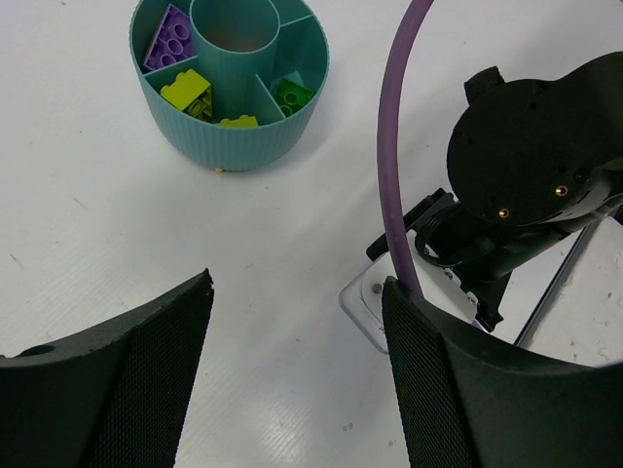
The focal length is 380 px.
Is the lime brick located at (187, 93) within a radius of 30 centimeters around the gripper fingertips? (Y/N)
Y

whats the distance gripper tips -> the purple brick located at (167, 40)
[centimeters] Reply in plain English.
Straight-line range from the fingertips to the purple brick located at (167, 40): 25.6 centimeters.

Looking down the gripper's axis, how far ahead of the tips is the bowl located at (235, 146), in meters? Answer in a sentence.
The remaining forward travel before the fingers are even with the bowl located at (235, 146) is 0.156 meters.

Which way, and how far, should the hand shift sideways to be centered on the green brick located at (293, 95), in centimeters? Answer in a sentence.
The lateral offset of the green brick located at (293, 95) from the gripper fingertips is 1.2 centimeters to the left.

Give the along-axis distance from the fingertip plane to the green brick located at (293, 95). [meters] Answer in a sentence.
The forward distance from the fingertips along the gripper's axis to the green brick located at (293, 95) is 0.230 meters.

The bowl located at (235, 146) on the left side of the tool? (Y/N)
Y

